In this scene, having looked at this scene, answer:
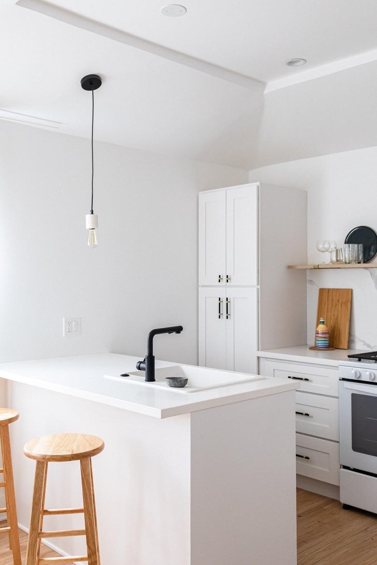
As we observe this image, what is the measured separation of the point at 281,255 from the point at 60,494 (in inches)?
89.2

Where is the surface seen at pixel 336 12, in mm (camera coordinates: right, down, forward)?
(680, -1241, 2416)

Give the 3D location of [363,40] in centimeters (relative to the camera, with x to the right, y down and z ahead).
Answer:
(90, -125, 271)

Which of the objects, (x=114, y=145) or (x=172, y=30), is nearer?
(x=172, y=30)

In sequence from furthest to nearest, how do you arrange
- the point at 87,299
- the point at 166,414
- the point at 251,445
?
the point at 87,299, the point at 251,445, the point at 166,414

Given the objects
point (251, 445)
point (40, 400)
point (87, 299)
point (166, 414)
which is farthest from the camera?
point (87, 299)

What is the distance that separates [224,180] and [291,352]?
157cm

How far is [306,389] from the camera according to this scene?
353cm

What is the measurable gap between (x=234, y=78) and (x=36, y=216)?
146cm

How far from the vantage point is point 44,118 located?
3.17m

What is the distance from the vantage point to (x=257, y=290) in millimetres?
3805

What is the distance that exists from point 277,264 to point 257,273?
23 cm

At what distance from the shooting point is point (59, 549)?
272 cm

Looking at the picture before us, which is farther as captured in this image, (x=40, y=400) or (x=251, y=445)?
(x=40, y=400)

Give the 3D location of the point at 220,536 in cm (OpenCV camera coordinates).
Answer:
(13, 100, 208)

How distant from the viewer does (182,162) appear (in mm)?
4121

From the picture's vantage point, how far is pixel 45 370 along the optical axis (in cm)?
288

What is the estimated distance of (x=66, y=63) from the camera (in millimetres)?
2719

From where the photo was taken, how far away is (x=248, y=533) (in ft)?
7.20

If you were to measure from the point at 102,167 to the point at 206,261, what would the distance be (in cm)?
112

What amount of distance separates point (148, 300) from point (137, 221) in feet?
1.90

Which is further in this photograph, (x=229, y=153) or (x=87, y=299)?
(x=229, y=153)

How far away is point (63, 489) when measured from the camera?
2693 millimetres
